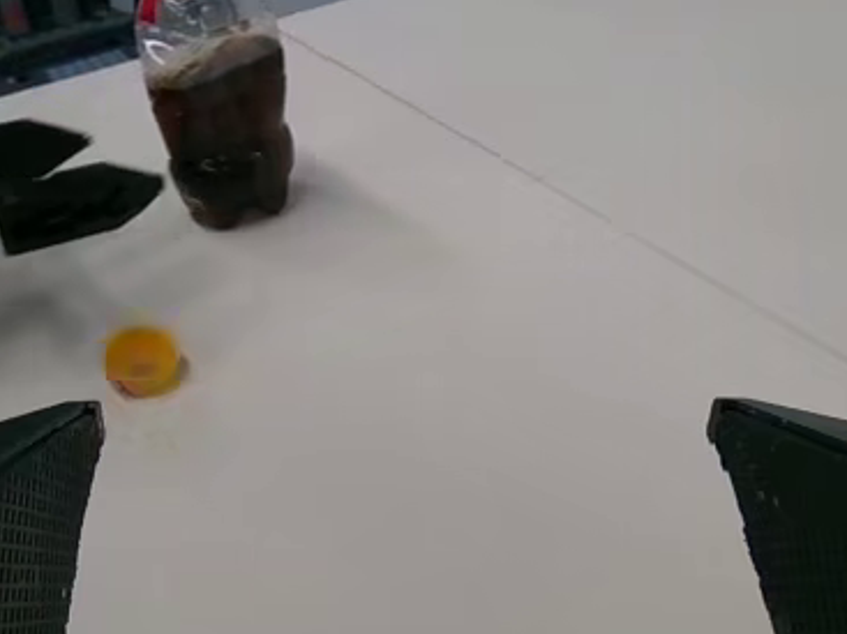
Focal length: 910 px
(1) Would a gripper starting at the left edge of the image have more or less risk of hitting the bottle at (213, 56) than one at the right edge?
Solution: More.
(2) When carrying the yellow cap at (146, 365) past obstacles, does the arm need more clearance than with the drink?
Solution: No.
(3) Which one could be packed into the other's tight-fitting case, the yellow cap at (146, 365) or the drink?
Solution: The yellow cap.
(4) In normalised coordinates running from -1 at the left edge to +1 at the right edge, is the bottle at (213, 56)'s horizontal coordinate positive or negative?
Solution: Negative.
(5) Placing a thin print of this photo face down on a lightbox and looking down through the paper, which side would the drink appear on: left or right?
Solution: Right.
